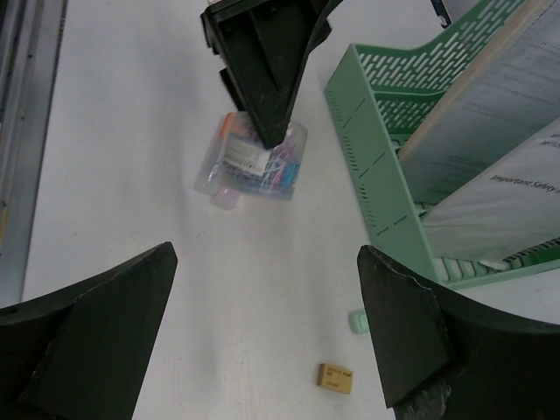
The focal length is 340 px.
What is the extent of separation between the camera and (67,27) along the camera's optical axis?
1.404 ft

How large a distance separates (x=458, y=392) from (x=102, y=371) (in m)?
0.087

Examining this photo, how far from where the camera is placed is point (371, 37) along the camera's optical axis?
24.11 inches

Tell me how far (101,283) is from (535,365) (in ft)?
0.332

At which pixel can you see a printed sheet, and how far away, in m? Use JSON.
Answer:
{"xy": [516, 184], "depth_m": 0.317}

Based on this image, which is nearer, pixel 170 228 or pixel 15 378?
pixel 15 378

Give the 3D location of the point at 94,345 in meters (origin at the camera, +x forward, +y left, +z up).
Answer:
(0.087, 0.048, -0.033)

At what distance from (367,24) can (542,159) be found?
0.460 metres

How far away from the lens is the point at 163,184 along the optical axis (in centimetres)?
38.3

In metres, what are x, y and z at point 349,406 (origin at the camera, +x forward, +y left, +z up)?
(0.347, -0.071, -0.195)

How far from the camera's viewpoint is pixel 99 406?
90 mm

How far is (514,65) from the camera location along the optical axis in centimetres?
28.8

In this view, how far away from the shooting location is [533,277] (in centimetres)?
49.5

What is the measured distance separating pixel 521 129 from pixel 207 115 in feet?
1.180

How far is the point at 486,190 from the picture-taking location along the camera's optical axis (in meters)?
0.322

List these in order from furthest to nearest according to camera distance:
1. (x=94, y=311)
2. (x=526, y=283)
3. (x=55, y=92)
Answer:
(x=526, y=283) > (x=55, y=92) > (x=94, y=311)

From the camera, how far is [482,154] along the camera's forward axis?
1.309 feet
